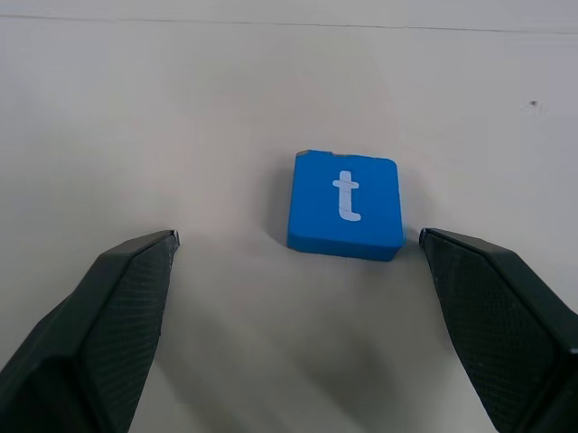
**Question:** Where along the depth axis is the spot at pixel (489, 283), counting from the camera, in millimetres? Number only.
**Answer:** 70

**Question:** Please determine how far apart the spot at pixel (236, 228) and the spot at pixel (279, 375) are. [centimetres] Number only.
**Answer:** 4.3

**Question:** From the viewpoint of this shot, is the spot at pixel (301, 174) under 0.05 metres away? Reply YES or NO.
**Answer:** NO.

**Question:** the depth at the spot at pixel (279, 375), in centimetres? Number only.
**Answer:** 8.4

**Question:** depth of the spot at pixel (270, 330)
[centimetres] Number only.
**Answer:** 9.0

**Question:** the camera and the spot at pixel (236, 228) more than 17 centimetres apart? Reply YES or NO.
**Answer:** NO.

